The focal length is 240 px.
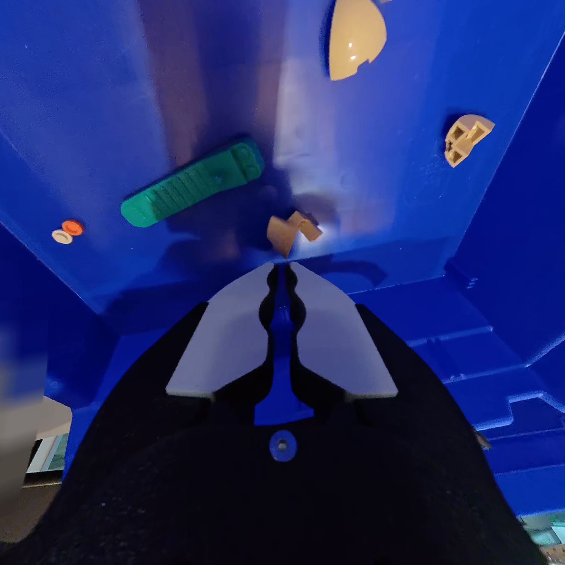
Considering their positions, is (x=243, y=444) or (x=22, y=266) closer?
(x=243, y=444)

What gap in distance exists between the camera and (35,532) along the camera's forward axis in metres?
0.04

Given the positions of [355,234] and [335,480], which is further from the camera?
[355,234]

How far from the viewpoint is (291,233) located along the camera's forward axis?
0.13 m

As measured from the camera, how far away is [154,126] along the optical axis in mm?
99

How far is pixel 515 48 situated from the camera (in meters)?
0.10

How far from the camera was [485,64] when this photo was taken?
0.10 meters

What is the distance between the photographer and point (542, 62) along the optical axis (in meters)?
0.10

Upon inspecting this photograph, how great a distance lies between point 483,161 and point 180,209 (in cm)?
16.4

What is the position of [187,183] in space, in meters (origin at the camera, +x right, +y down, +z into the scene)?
(-0.044, -0.046, 0.110)

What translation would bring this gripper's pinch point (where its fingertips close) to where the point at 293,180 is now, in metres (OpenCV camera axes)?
(0.006, -0.043, -0.021)

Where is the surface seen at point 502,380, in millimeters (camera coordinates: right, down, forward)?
(129, 58, 139)

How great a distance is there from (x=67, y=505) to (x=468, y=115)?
0.19 meters

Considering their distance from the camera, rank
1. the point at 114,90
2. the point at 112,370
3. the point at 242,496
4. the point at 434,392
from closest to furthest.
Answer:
the point at 242,496 → the point at 434,392 → the point at 114,90 → the point at 112,370

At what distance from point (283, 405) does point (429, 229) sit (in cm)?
14.6

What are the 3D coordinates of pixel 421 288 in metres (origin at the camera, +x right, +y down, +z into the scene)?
(0.109, 0.005, 0.186)

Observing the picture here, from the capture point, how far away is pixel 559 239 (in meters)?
0.12

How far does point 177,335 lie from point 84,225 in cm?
9.2

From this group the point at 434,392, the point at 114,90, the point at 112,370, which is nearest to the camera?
the point at 434,392

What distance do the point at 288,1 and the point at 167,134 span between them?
0.06 meters

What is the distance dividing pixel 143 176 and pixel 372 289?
0.550ft

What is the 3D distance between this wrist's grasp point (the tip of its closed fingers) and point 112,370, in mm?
141

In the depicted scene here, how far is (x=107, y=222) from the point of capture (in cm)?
12.3

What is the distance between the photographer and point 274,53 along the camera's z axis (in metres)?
0.09

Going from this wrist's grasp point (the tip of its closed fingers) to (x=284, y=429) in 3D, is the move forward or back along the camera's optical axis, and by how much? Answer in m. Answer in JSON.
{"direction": "back", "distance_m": 0.091}

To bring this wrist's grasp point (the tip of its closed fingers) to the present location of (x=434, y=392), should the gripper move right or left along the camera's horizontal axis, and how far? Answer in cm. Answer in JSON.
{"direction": "right", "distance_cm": 4.2}

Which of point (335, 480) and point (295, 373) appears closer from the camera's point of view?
point (335, 480)
